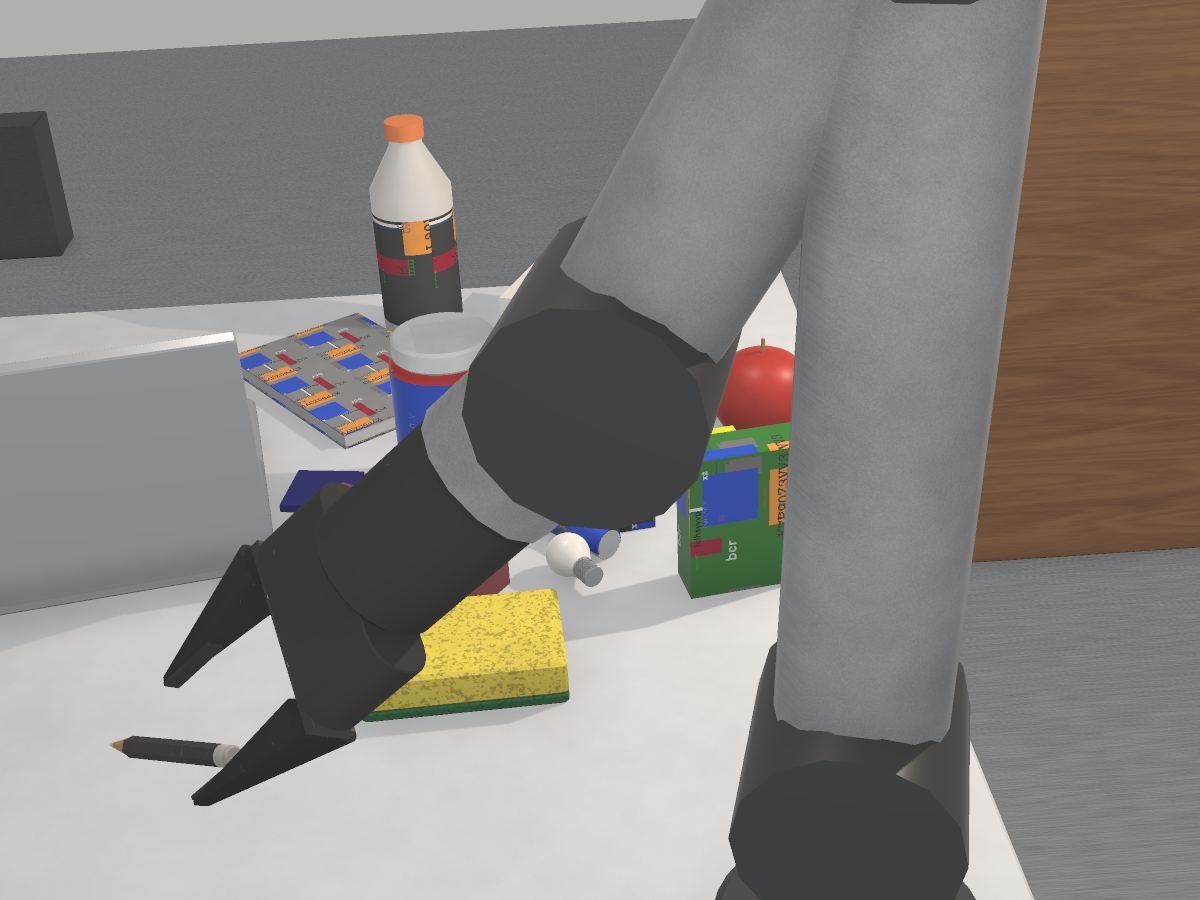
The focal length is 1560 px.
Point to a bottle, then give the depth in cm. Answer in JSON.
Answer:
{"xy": [414, 227], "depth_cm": 121.9}

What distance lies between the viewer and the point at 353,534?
61.2cm

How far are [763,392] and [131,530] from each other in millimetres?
420

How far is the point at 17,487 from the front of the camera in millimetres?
869

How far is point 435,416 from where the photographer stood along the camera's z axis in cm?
59.8

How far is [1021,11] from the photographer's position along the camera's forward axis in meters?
0.453

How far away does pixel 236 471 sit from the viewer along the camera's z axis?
905mm

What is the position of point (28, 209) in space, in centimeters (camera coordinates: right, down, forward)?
(-134.0, -56.4, 366.9)

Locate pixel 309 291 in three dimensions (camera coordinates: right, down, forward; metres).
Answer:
(-0.647, -0.353, 3.484)

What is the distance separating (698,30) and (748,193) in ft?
0.176

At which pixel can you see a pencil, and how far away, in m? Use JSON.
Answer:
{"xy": [177, 751], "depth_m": 0.695}

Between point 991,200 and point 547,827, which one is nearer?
point 991,200

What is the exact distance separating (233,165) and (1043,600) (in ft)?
8.955

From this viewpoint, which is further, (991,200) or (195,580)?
(195,580)

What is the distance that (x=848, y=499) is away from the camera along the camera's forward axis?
531mm

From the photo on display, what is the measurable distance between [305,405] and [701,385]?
0.668 m

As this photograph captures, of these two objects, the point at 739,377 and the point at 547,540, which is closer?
the point at 547,540

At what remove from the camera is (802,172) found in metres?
0.496

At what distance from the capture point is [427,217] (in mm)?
1218
